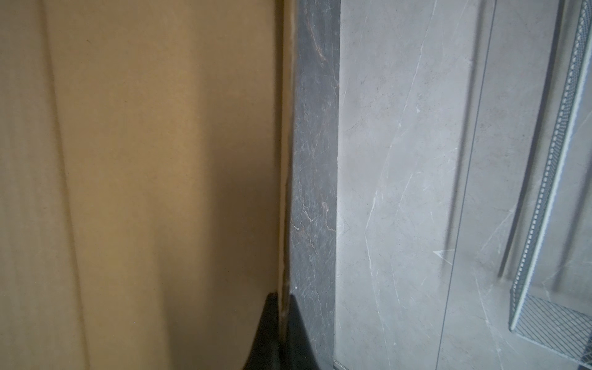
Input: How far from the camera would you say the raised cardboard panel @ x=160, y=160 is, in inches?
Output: 4.1
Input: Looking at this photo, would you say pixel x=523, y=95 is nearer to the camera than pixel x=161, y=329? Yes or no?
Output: No
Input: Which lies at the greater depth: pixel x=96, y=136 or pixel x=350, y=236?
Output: pixel x=350, y=236
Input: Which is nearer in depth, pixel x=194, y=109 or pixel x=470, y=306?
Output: pixel x=194, y=109
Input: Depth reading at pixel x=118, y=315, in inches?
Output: 5.0
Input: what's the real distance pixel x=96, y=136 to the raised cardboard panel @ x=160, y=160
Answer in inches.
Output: 1.6
